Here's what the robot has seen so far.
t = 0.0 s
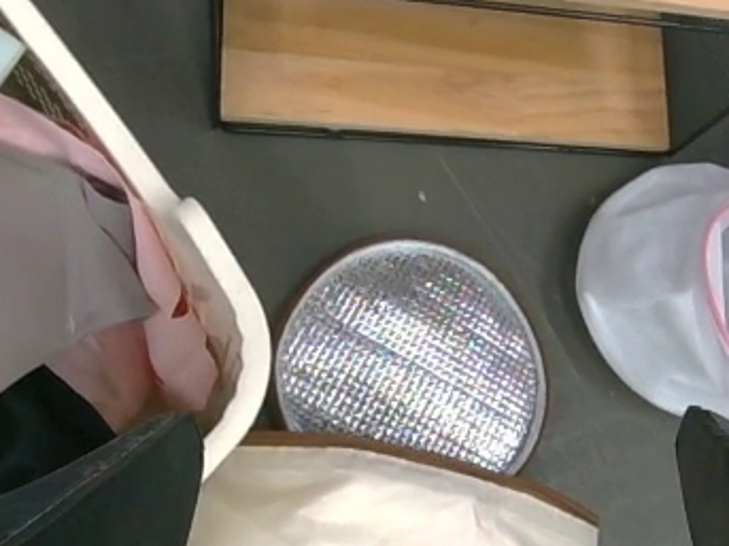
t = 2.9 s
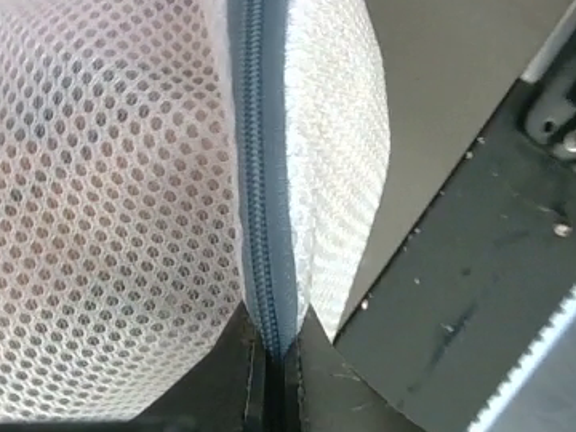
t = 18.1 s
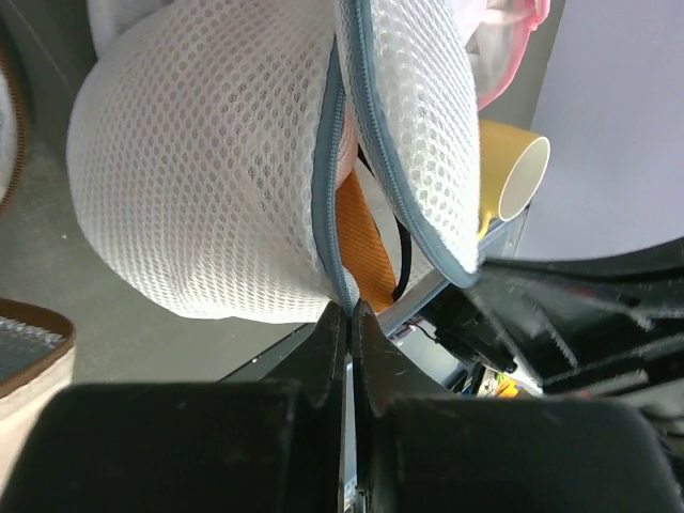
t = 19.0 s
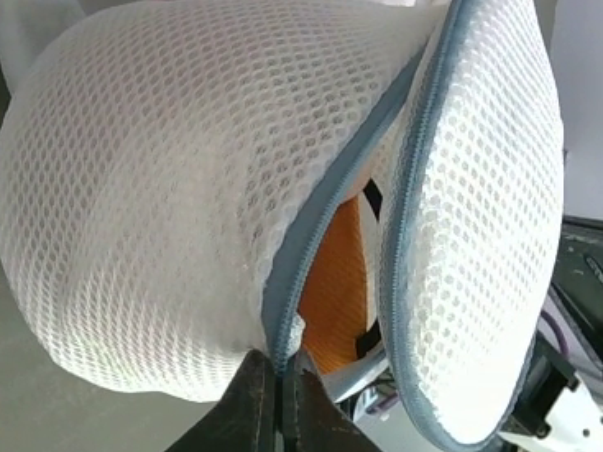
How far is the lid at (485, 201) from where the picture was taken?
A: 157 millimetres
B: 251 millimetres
A
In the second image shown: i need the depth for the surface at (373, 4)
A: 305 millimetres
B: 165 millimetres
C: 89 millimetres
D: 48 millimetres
A
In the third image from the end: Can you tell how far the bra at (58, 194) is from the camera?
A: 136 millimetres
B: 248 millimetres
A
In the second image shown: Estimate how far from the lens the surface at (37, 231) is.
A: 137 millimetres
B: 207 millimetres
A
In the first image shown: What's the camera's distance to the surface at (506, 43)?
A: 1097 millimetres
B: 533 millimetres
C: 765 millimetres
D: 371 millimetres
B
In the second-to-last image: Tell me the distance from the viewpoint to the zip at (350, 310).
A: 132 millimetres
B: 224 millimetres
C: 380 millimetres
A
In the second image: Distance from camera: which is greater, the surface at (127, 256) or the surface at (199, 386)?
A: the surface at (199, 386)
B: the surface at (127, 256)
B
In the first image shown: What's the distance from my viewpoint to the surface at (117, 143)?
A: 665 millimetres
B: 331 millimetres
B
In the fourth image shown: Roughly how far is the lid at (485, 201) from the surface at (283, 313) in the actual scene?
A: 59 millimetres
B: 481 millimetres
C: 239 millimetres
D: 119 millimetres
A
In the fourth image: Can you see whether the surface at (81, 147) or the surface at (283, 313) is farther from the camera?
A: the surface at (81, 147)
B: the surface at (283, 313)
A
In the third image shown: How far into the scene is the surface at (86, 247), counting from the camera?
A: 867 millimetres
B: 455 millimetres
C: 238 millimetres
C
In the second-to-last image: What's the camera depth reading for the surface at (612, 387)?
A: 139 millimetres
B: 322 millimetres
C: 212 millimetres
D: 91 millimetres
C
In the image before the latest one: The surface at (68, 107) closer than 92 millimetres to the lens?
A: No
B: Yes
A
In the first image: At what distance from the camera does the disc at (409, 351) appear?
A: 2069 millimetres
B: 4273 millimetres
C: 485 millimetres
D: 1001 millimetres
C
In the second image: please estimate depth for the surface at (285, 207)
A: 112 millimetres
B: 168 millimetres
A
